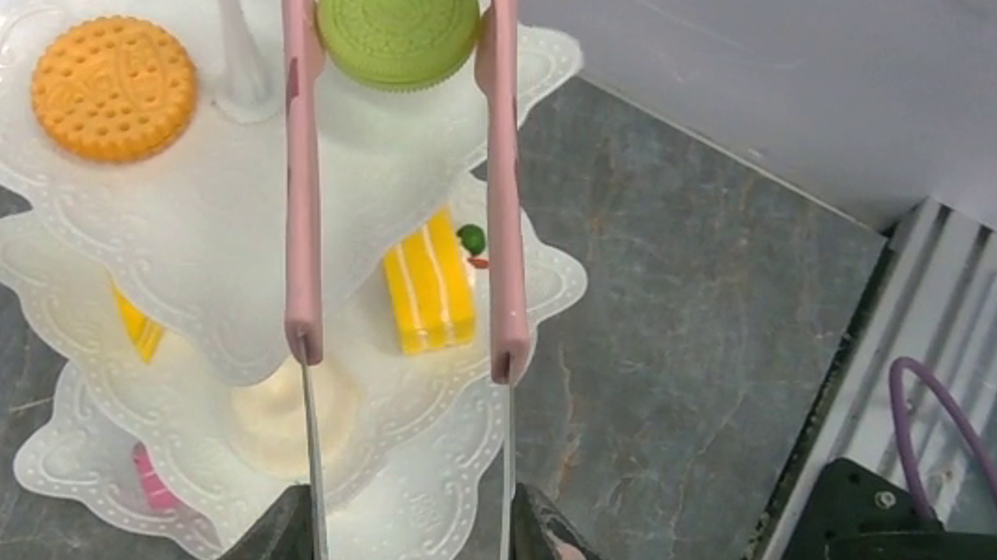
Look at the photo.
- If this photo were rotated 90 degrees counterclockwise, would the yellow cake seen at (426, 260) be above or below the orange biscuit? Answer in JSON.
- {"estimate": "above"}
- Would the orange biscuit have to move rightward in the picture to reach its centre? Answer in JSON.
- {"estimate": "yes"}
